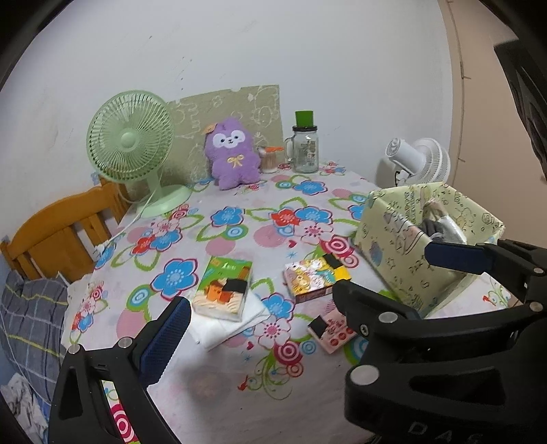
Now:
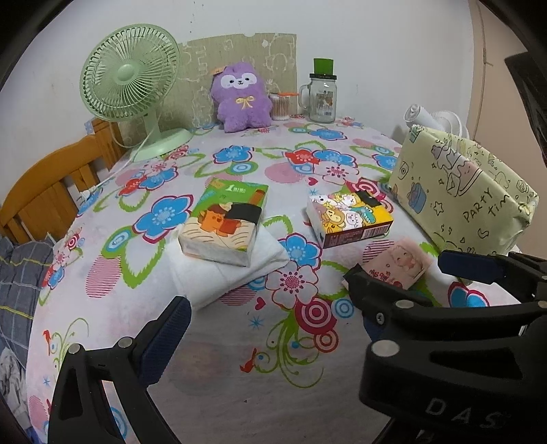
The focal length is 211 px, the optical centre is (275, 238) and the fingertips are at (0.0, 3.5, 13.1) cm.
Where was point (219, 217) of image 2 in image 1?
[218, 290]
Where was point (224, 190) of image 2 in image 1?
[220, 268]
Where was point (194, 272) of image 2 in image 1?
[204, 325]
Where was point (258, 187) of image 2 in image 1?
[244, 264]
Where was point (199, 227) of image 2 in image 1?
[205, 298]
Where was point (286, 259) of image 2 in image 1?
[267, 314]
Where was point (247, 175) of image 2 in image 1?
[239, 240]
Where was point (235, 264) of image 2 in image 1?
[231, 320]
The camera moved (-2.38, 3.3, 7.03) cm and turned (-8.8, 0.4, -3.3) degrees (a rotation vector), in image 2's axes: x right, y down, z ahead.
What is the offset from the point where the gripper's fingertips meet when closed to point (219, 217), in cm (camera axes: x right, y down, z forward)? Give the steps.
In image 1: (218, 290)
Lens distortion: too large to triangulate
Estimated depth ≈ 14.9 cm
Right of the camera ≈ -4.1 cm
Down from the camera ≈ -1.6 cm
Offset = (right, down, depth) − fingertips = (-4.1, -1.6, 14.9) − (0.0, 3.5, 13.1) = (-4.1, -5.1, 1.8) cm
Between the fingers? no
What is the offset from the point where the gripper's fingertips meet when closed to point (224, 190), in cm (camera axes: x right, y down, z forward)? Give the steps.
In image 1: (220, 268)
Lens distortion: small
Without the rotation = (220, 268) rotated by (8.8, -0.4, 3.3) degrees = (218, 232)
Shift in y = 232 − 190 = 42 px
Pixels from centre = 232 − 238 = -6 px
Depth = (focal length × move down − pixels from centre × move ahead) / shift = (211 × 3.3 − (-6) × 7.03) / 42 = (696.3 − (-42.18)) / 42 = 738.48 / 42 = 17.6 cm
Right of the camera ≈ -4.5 cm
Down from the camera ≈ -4.2 cm
Offset = (right, down, depth) − fingertips = (-4.5, -4.2, 17.6) − (0.0, 3.5, 13.1) = (-4.5, -7.7, 4.5) cm
Between the fingers? no
